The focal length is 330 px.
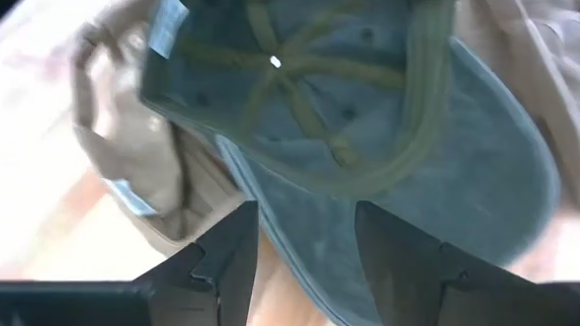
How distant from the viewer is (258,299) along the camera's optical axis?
214 millimetres

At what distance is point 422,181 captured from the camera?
0.678 ft

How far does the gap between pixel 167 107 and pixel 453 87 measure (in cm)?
17.3

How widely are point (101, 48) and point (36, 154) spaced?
9.5 centimetres

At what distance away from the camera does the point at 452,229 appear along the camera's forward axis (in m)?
0.196

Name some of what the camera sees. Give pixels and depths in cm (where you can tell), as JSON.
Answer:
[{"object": "tan hat", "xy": [127, 177]}, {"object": "stiffer brim", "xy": [470, 187], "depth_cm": 19.8}]

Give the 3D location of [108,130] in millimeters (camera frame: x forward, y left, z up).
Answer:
(221, 125, 23)

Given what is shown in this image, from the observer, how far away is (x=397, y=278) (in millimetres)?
78

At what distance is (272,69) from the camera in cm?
25.8

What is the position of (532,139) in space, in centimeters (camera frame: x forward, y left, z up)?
(18.5, -13.5, 1.3)

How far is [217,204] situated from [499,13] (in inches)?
10.70

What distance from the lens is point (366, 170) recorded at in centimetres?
21.6

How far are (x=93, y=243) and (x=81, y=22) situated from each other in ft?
0.706

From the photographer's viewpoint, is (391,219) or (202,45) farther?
(202,45)

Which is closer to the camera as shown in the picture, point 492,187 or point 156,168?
point 492,187

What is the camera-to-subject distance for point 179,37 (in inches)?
7.64

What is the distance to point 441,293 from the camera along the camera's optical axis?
0.061 m

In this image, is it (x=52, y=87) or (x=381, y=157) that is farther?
(x=52, y=87)
